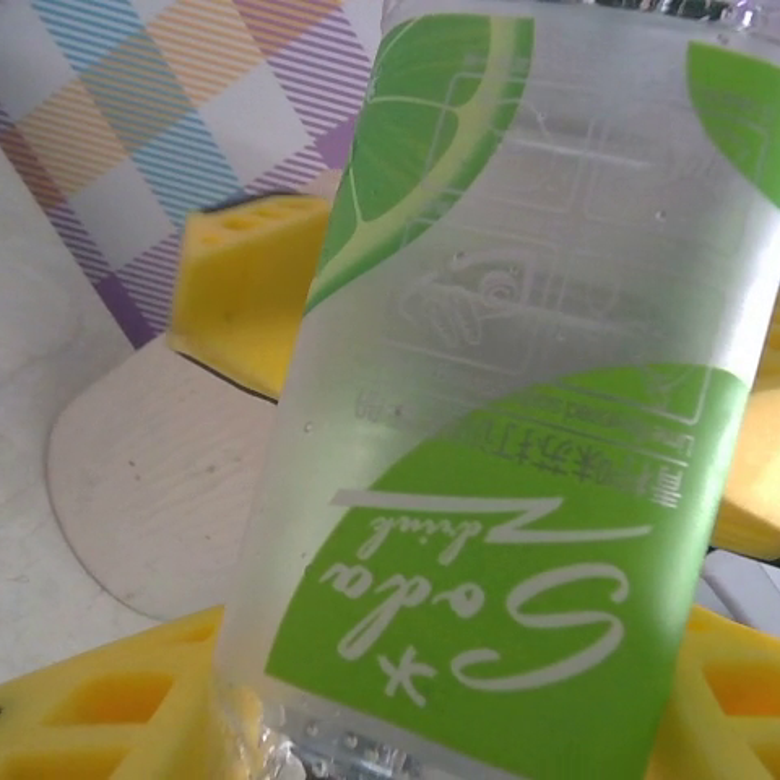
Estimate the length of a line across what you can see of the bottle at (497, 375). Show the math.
Real size ≈ 4.7 cm
Opposite edges: (303, 322), (735, 441)
Apparent size = sqrt((735 - 303)^2 + (441 - 322)^2) = 448 px
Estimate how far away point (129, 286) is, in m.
0.698
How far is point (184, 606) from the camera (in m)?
0.485
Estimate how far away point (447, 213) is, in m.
0.065
